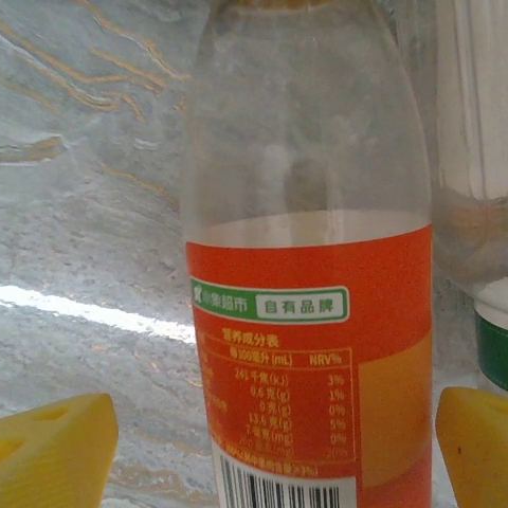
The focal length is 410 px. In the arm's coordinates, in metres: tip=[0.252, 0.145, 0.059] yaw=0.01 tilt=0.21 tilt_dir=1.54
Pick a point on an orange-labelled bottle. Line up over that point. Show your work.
Orange-labelled bottle: pixel (308, 349)
Spot straight below the gripper: (277, 410)
Offset right in the image ≈ 0.006 m
Offset up in the image ≈ 0.022 m
Image right, in the arm's axes = (cos(yaw), sin(yaw)) = (cos(0.01), sin(0.01)) = (1.000, 0.010)
Image up, in the arm's axes = (-sin(yaw), cos(yaw)) = (-0.010, 1.000)
Move = offset right × image right + offset up × image up = 0.006 × (1.000, 0.010) + 0.022 × (-0.010, 1.000) = (0.006, 0.022) m
Target = tip + move = (0.252, 0.145) + (0.006, 0.022) = (0.258, 0.167) m
Distance to move = √(0.006² + 0.022²) = 0.023 m
Lined up before the move (within 0.02 m)? 0.023 ≥ 0.02, so no
